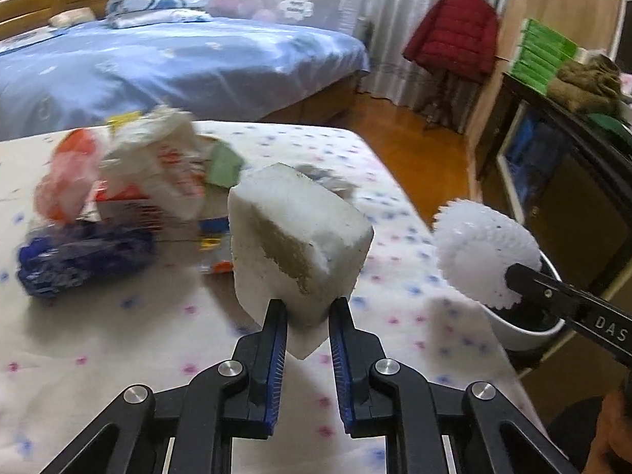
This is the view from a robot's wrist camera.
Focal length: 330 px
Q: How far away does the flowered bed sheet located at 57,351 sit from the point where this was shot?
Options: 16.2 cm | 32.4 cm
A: 16.2 cm
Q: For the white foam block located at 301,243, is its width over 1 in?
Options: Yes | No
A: Yes
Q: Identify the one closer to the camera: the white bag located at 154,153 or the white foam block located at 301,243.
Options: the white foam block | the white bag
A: the white foam block
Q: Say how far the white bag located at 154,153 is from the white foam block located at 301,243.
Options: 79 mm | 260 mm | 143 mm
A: 143 mm
